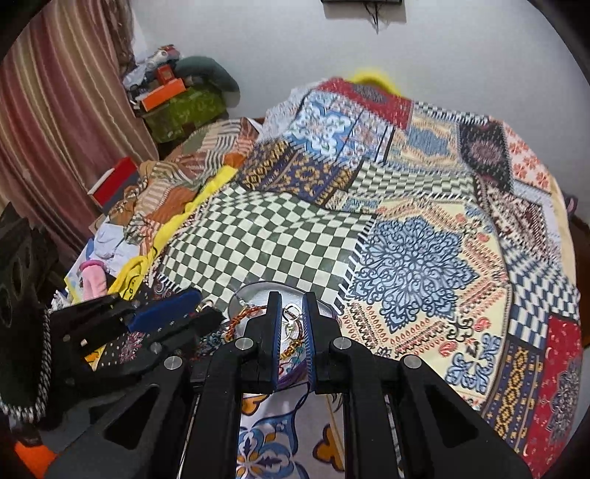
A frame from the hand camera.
From where this photo was taken, how far away is the point at 295,293, in centimetres? Just the number.
=> 20.3
Distance from camera: which is greater, the point at 271,332 or the point at 229,65?
=> point at 229,65
Answer this for the image: the point at 284,102 closer to the camera than the point at 419,217? True or false?
=> False.
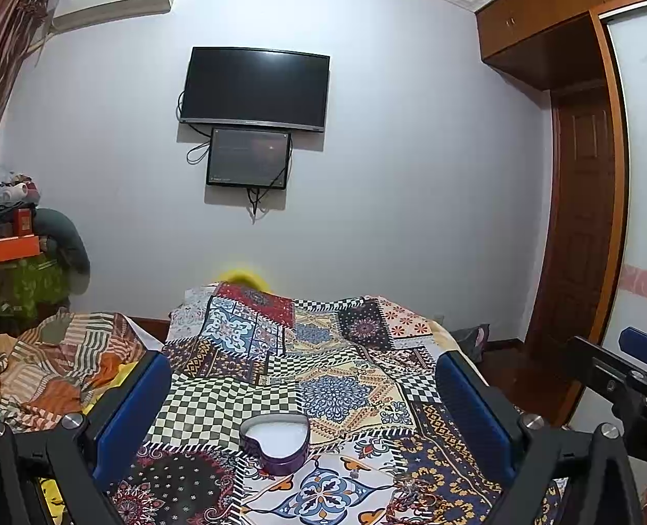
From where this photo was taken, how far away is the point at 90,287, in centimetres? Just the number.
=> 144.4
Distance from camera: which is greater, the point at 45,359 or the point at 294,63?
=> point at 294,63
Answer this for the image: the point at 501,60 closer to the camera than the point at 529,216? True or false?
=> True.
